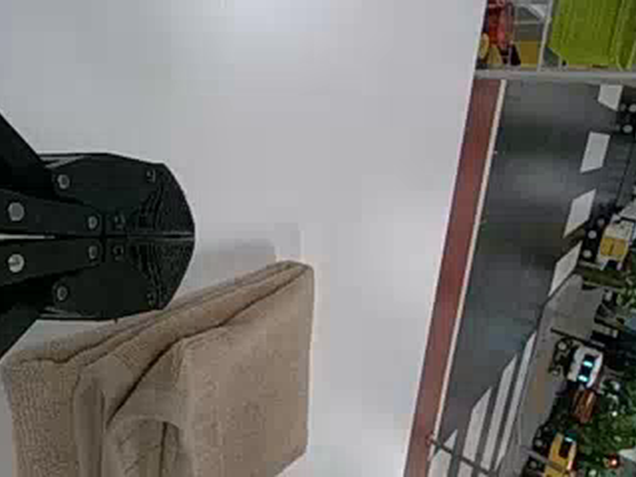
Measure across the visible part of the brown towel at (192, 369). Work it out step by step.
Actual size ≈ 21.2 cm
Opposite edges: (2, 369), (307, 369)
Size in the image = 307 − 2 = 305 px
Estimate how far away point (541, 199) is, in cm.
443.6
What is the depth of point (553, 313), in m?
6.242
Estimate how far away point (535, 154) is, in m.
3.888
